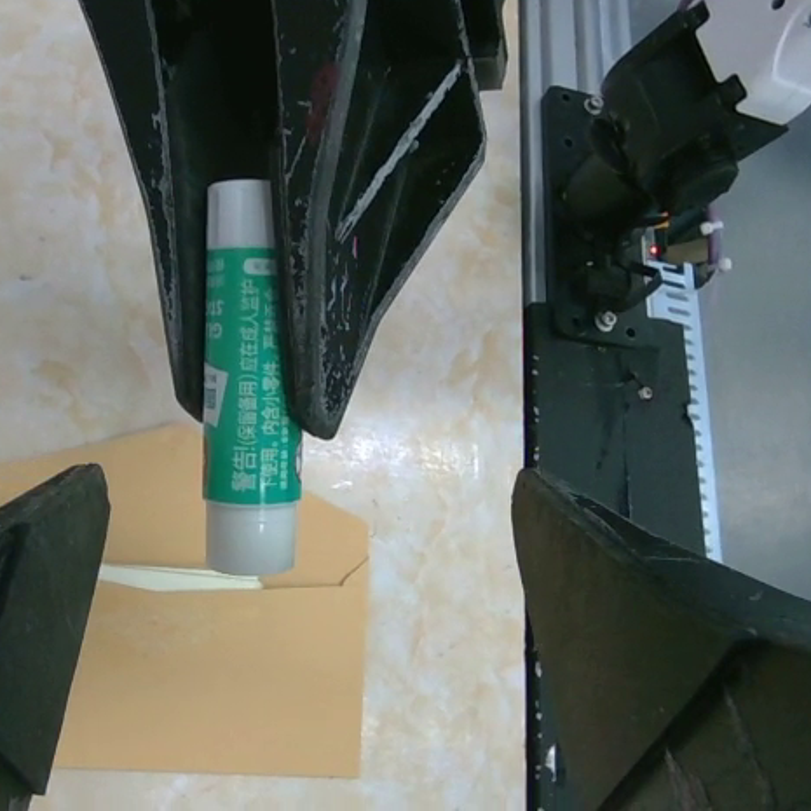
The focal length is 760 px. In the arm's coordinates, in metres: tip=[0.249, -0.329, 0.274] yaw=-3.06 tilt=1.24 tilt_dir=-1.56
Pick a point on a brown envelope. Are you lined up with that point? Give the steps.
Brown envelope: at (217, 689)
Spot straight below the gripper: (200, 605)
Gap right in the picture ≈ 0.011 m
Gap up in the picture ≈ -0.040 m
Picture right, in the arm's axes = (cos(yaw), sin(yaw)) = (cos(-3.06), sin(-3.06)) = (-0.997, -0.082)
Picture up, in the arm's axes = (-sin(yaw), cos(yaw)) = (0.082, -0.997)
Move = gap right * picture right + gap up * picture up = 0.011 * (-0.997, -0.082) + (-0.040) * (0.082, -0.997) = (-0.014, 0.039) m
Goal = tip + move = (0.249, -0.329) + (-0.014, 0.039) = (0.235, -0.290) m
Length of the move = sqrt((-0.014)^2 + 0.039^2) = 0.041 m
Lined up (within 0.02 m)? 0.041 >= 0.02, so no
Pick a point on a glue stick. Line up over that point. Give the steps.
Glue stick: at (252, 436)
Spot straight below the gripper: (200, 605)
Gap right in the picture ≈ -0.013 m (as if seen from straight overhead; perspective puts the point's pixel right of the landing spot)
Gap up in the picture ≈ 0.006 m
Picture right, in the arm's axes = (cos(yaw), sin(yaw)) = (cos(-3.06), sin(-3.06)) = (-0.997, -0.082)
Picture up, in the arm's axes = (-sin(yaw), cos(yaw)) = (0.082, -0.997)
Move = gap right * picture right + gap up * picture up = -0.013 * (-0.997, -0.082) + 0.006 * (0.082, -0.997) = (0.013, -0.005) m
Goal = tip + move = (0.249, -0.329) + (0.013, -0.005) = (0.262, -0.334) m
Length of the move = sqrt(0.013^2 + (-0.005)^2) = 0.014 m
Lined up already (within 0.02 m)? 0.014 < 0.02, so yes
